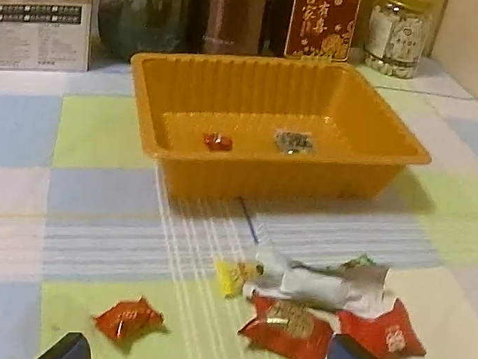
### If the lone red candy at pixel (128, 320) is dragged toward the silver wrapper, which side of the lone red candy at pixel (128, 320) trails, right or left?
left

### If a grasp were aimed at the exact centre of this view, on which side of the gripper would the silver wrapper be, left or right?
right

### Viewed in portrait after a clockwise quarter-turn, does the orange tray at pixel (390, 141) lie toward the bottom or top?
bottom

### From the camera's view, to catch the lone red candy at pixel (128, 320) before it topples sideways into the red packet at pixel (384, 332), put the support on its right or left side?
right

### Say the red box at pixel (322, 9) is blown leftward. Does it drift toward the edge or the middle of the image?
the middle

